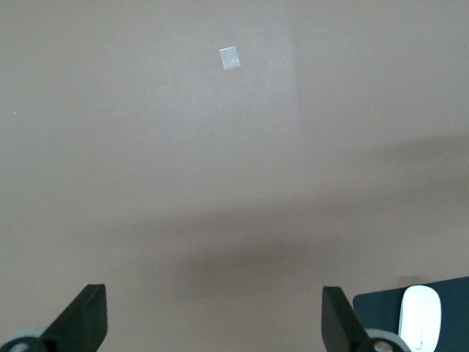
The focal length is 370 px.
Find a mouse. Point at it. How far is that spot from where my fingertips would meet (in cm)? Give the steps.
Where the fingertips would meet: at (214, 294), depth ≈ 16.4 cm
Mouse: at (420, 307), depth ≈ 54.0 cm
Ahead = object depth − fingertip depth = 54.0 − 16.4 = 37.6 cm
Right of the fingertips ≈ 28.2 cm
Down from the fingertips ≈ 16.3 cm
Total distance = √(ahead² + right² + down²) = √(37.6² + 28.2² + 16.3²) = 49.7 cm
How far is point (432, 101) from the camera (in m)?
0.53
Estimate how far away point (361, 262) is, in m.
0.55
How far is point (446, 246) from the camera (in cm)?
55.0
